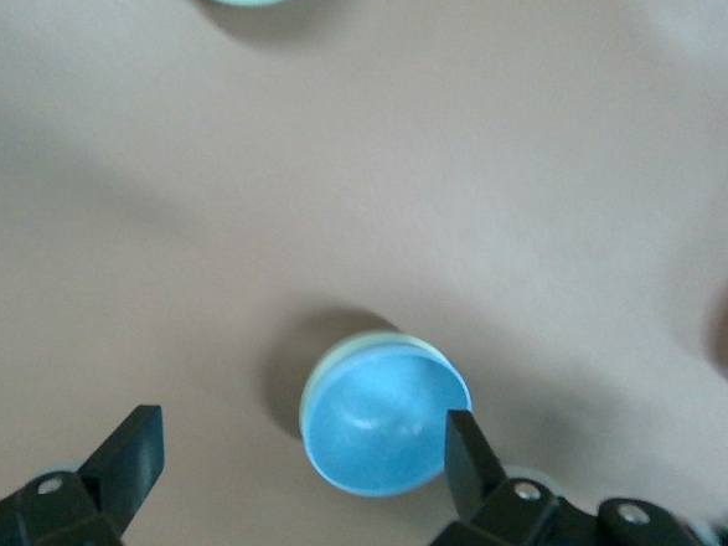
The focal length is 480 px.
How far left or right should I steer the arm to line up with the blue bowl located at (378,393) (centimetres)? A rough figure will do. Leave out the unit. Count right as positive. +5
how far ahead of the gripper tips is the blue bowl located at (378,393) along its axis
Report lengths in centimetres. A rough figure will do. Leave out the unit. 25
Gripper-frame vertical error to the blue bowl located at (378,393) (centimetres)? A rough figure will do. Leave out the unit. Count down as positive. +8
